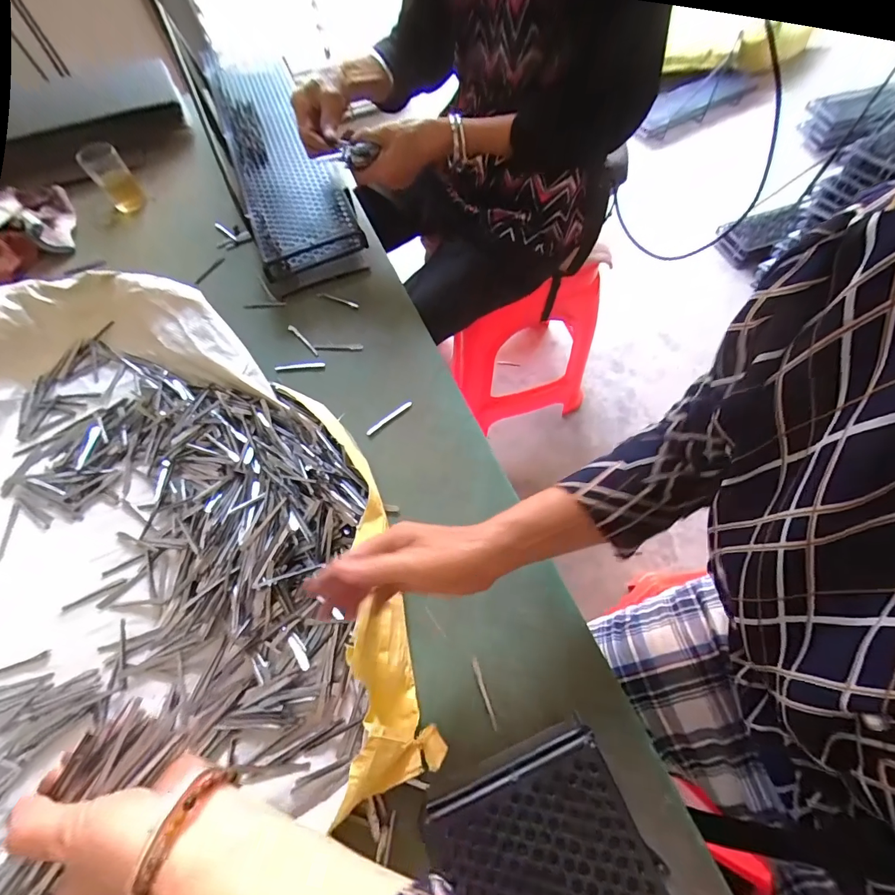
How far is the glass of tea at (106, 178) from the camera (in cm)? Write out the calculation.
Opposite edges: (88, 144), (135, 213)
True size ≈ 13.9 cm
Apparent size = √((135 − 88)² + (213 − 144)²) = 83 px
Focal length ≈ 420 px
Depth = focal length × true size / apparent size = 420 × 13.9 / 83 = 70.3 cm
